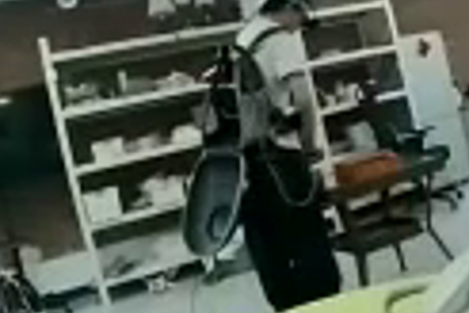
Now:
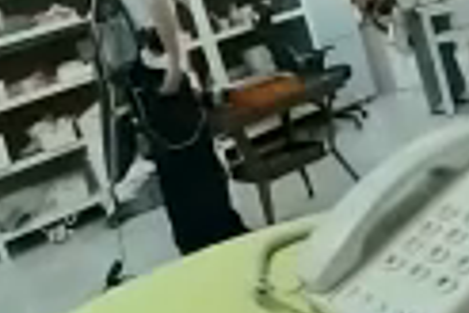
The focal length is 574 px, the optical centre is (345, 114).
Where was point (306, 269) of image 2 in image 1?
[425, 310]
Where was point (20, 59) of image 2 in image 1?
[140, 118]
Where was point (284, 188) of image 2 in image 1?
[379, 261]
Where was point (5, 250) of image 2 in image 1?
[107, 294]
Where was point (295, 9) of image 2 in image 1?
[398, 89]
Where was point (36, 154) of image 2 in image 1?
[145, 208]
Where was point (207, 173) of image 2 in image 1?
[315, 236]
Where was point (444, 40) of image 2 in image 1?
out of view
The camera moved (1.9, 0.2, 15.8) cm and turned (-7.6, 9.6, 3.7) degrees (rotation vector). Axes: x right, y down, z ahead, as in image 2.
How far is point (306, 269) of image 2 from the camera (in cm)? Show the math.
Match in image 1: (425, 310)
Lens distortion: too large to triangulate
Depth ≈ 42.1 cm
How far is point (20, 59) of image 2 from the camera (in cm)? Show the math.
Match in image 1: (140, 118)
Lens distortion: too large to triangulate
Depth ≈ 343.6 cm
